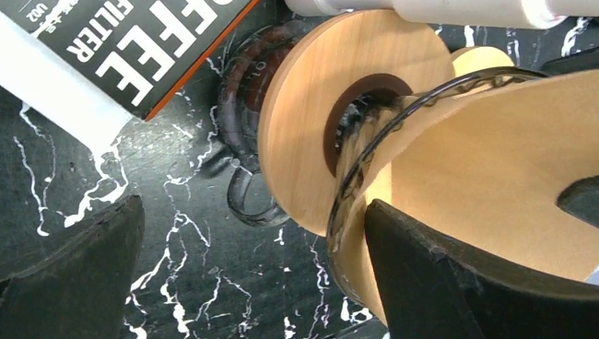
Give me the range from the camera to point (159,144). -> 26.1 centimeters
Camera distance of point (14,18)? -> 15.3 centimeters
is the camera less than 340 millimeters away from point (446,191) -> yep
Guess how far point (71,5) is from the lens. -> 16.4 centimeters
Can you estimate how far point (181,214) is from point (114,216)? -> 17.2 centimeters
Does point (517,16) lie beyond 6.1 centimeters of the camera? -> yep
